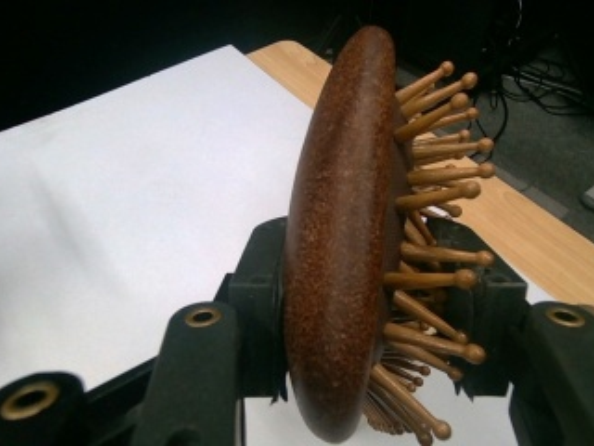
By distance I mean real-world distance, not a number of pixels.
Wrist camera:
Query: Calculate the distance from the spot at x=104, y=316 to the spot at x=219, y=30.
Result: ~41.6 inches.
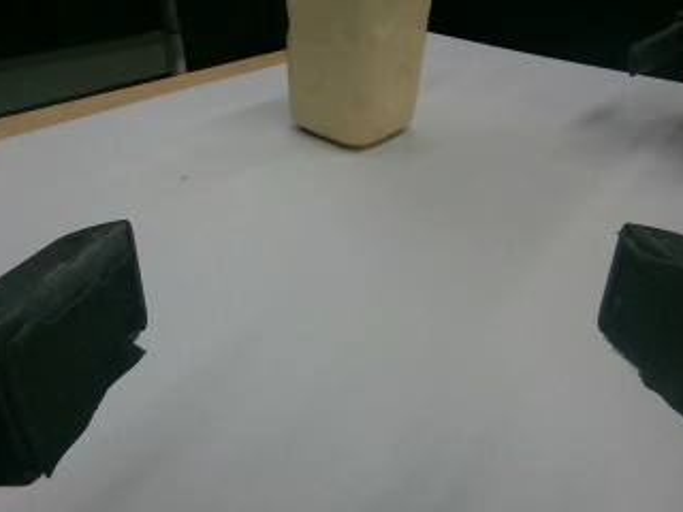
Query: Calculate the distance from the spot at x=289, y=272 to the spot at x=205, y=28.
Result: ~71.9 inches.
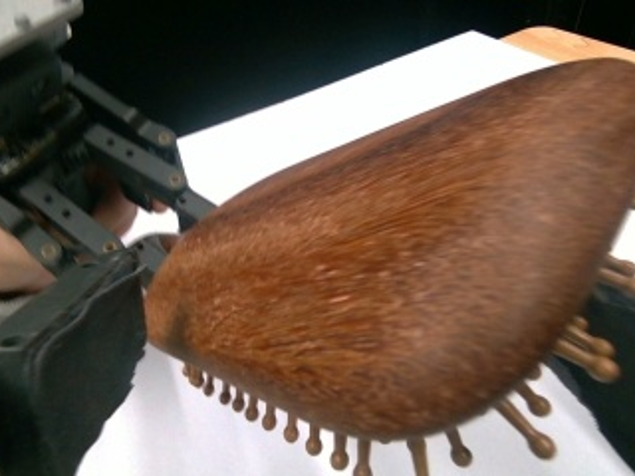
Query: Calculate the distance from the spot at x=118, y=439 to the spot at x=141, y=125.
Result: ~6.5 inches.
